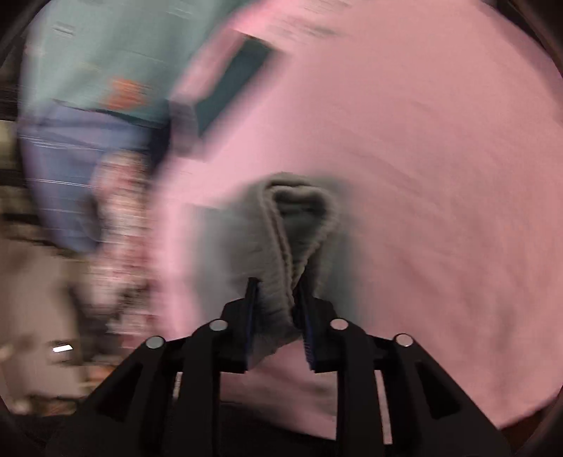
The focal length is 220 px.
### Depth of point x=112, y=140 from the viewer in centimeters?
59.3

### Compute the depth of point x=200, y=88 in camera coordinates. Report lengths in centimeters.
49.1

### Find the distance between point x=444, y=212 and the camera. Report lengths in centimeters.
11.8

